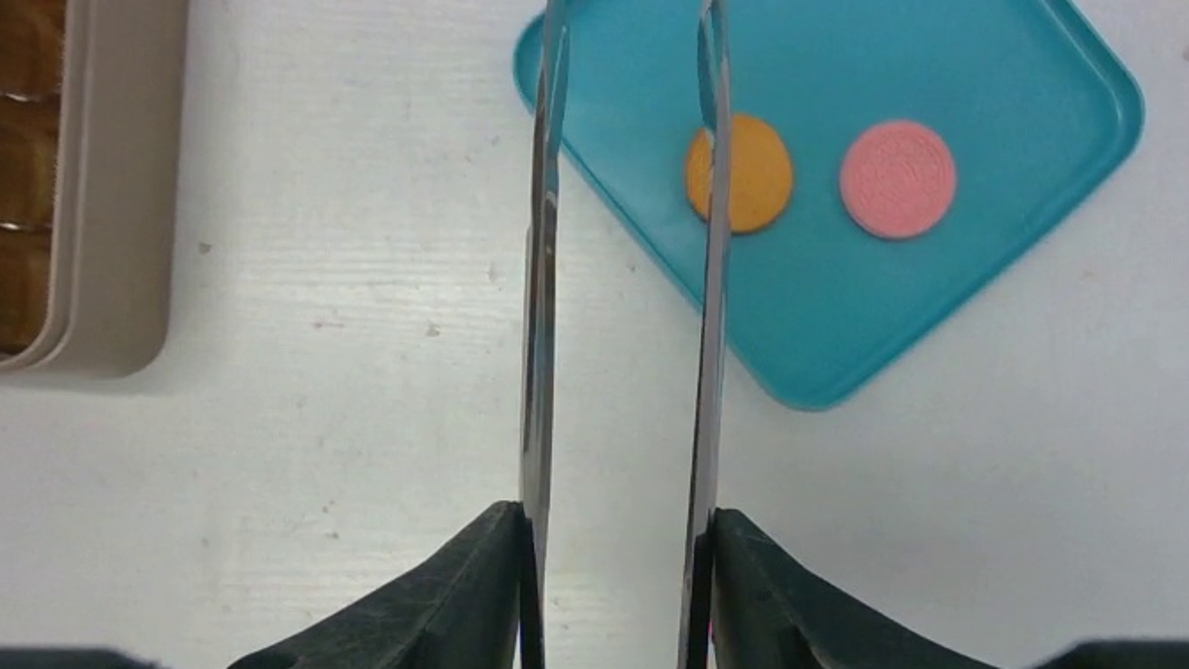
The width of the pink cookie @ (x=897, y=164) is 44 mm.
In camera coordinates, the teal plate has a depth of 299 mm.
